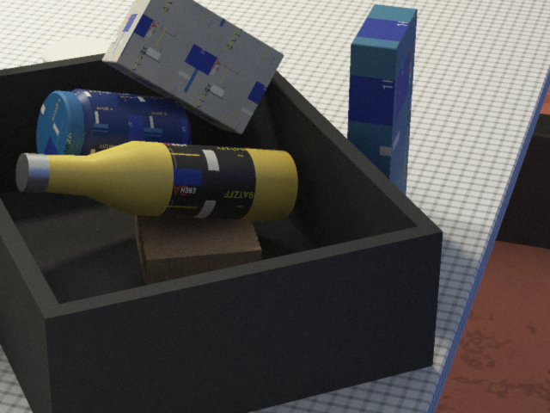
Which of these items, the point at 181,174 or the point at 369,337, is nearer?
the point at 369,337

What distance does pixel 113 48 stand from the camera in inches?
50.53

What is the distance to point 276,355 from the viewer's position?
1.089 meters

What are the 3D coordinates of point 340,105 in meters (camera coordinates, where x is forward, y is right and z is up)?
(1.557, 0.068, 0.105)

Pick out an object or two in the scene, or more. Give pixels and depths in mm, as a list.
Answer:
- box (383, 89): 1224 mm

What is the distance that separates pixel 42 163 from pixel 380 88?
28.0 centimetres

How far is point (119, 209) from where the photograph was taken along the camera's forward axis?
1206mm

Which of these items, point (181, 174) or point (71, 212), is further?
point (71, 212)

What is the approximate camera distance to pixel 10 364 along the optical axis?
1150mm

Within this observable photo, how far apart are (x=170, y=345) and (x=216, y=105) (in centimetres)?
29.2

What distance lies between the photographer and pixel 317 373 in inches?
43.84

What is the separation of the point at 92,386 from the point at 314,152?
1.066ft

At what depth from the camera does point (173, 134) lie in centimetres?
125.7

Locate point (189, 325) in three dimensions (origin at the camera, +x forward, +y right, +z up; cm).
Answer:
(104.5, -6.0, -8.3)

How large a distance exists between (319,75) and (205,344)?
620 millimetres

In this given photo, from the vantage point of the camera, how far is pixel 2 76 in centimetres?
132.6

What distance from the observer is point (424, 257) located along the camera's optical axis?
1.103 m

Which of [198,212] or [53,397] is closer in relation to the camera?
[53,397]
